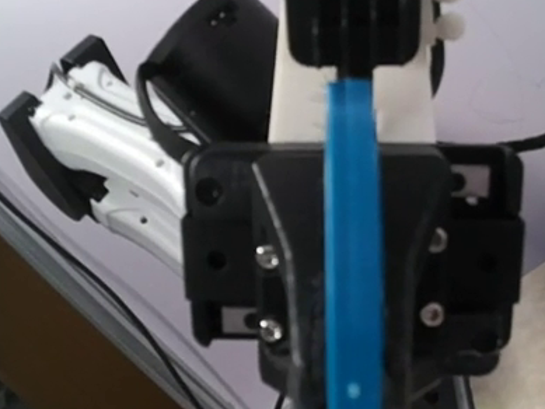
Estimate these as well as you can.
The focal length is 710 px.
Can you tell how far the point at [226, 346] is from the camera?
The camera is 0.806 metres from the point at [226, 346].

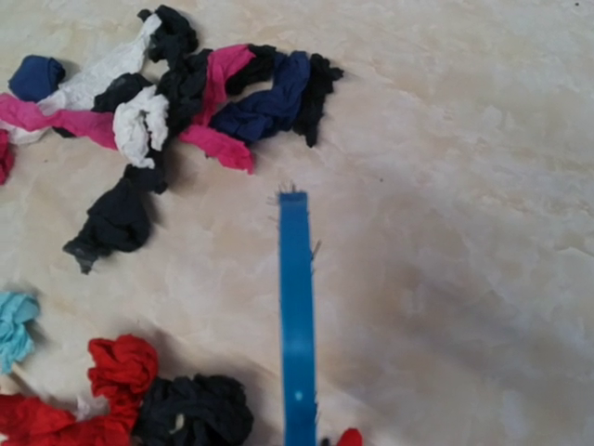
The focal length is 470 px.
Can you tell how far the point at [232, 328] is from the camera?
The camera is 0.245 metres from the point at [232, 328].

